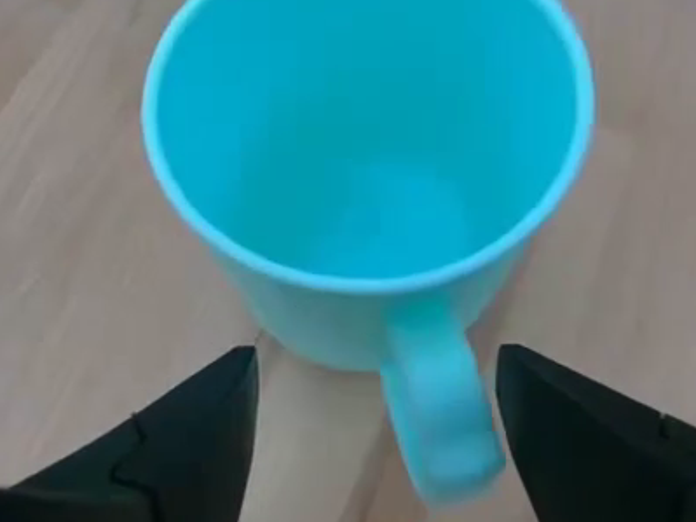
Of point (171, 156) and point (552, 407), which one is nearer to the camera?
point (552, 407)

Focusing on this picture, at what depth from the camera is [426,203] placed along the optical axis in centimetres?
16.6

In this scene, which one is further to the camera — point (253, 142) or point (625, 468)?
point (253, 142)

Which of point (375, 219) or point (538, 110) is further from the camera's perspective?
point (375, 219)

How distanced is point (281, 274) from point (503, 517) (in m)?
0.114

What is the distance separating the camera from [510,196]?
137 mm

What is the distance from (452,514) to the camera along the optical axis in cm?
16.3

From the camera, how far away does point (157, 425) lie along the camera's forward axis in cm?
7.1

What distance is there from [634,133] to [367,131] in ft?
0.368

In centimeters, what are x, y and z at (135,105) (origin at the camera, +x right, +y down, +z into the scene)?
(-8.5, -6.2, 22.2)

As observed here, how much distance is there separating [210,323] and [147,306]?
0.023 meters

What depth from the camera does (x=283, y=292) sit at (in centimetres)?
10.1

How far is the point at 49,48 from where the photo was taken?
0.235 meters

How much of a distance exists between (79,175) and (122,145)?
2.0 cm

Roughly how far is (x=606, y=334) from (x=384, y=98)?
0.340 ft

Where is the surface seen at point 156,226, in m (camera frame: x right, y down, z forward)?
(-0.069, -0.013, 0.201)

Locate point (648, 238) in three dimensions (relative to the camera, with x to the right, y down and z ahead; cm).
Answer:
(10.2, -0.8, 19.6)

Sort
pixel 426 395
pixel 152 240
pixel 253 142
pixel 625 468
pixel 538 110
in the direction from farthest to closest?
pixel 152 240 → pixel 253 142 → pixel 538 110 → pixel 426 395 → pixel 625 468

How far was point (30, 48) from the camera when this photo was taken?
0.235 metres

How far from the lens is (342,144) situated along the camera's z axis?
16.4 centimetres

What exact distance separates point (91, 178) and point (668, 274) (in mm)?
207

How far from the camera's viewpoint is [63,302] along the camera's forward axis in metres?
0.191

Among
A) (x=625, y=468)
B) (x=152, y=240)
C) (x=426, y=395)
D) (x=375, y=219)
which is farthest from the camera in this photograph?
(x=152, y=240)
